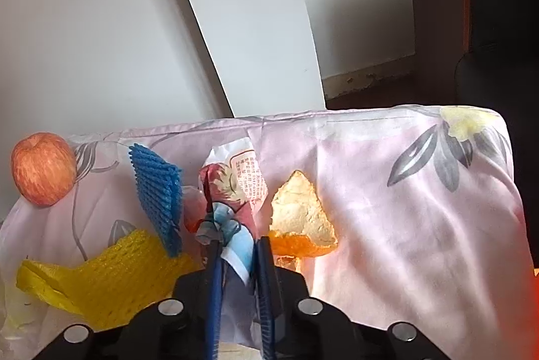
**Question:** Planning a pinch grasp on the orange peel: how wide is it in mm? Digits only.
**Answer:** 38

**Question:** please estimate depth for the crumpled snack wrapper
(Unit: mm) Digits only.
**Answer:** 143

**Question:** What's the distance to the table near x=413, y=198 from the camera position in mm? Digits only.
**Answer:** 180

